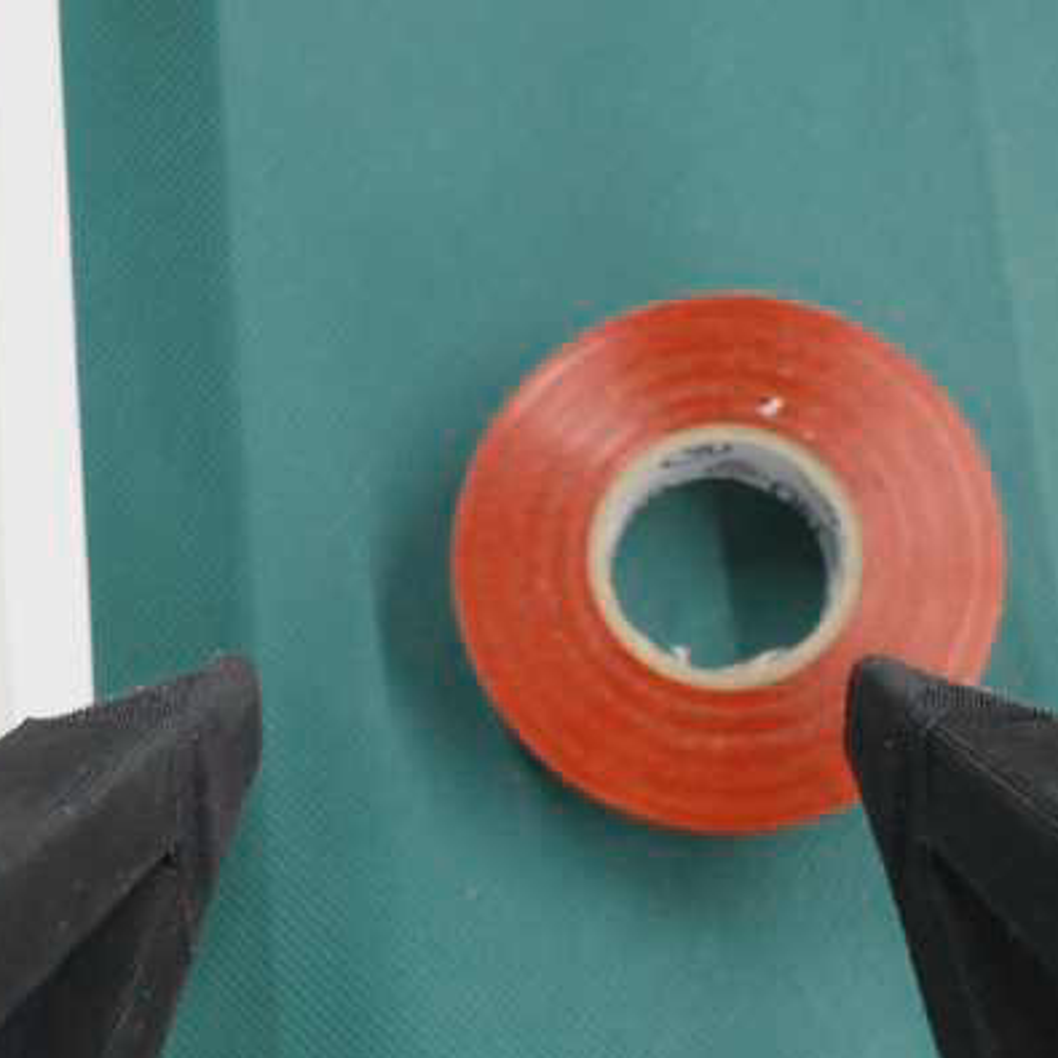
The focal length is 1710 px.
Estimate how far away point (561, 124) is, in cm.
26.0
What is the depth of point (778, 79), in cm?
26.0
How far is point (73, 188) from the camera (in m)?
0.26
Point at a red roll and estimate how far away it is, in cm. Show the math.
Position in the image: (772, 395)
Edges: (533, 750), (911, 363)
Span in the image = √((911 − 533)² + (750 − 363)²) = 541 px
Real span ≈ 7.3 cm
Distance = focal length × real span / span in the image = 1710 × 7.3 / 541 = 23.1 cm
